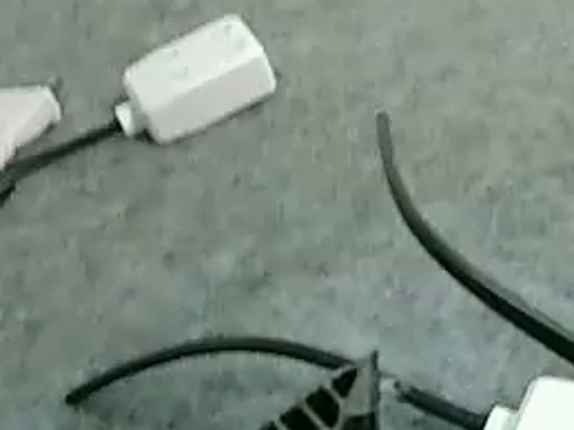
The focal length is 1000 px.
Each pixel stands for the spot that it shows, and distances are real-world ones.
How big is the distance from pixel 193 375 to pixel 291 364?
0.030 metres

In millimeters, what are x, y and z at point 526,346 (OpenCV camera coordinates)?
(67, 37, 275)

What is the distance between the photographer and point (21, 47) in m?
0.431

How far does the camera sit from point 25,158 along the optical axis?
1.272ft

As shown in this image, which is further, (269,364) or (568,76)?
(568,76)

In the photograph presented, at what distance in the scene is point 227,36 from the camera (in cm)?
37.5

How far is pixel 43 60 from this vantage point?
0.422 meters

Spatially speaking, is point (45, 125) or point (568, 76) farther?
point (45, 125)

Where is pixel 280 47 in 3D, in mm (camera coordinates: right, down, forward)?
(-2, -65, 392)

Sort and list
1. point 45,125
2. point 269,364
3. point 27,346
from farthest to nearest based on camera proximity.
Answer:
1. point 45,125
2. point 27,346
3. point 269,364

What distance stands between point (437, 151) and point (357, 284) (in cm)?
5.9

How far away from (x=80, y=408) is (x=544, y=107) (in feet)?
0.582

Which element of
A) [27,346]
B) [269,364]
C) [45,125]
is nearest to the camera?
[269,364]

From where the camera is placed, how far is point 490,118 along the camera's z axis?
0.338 metres

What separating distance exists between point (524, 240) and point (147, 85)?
0.496 feet

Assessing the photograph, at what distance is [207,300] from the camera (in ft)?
1.041

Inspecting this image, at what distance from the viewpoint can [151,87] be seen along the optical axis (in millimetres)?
370

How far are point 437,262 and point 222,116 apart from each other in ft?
0.362

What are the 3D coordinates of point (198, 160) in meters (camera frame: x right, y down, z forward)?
(-0.031, -0.019, 0.362)

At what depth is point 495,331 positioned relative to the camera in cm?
28.1

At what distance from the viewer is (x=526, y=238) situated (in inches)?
11.80

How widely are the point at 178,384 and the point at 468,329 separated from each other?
0.282 feet

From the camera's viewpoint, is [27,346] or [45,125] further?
[45,125]
